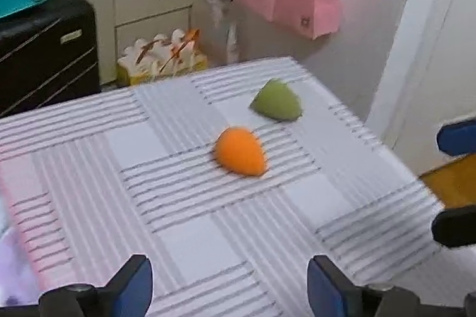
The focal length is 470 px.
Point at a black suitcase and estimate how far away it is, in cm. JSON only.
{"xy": [30, 50], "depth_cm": 86.8}
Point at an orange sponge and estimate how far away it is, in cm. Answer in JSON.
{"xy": [240, 152], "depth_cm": 42.1}
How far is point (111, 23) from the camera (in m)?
1.219
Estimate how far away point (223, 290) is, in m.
0.348
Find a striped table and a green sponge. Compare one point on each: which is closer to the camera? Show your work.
Striped table: pixel (220, 233), depth ≈ 38.7 cm
Green sponge: pixel (276, 100), depth ≈ 48.3 cm
Comparison: 38.7 < 48.3
Closer to the camera: striped table
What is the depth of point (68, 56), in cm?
93.9
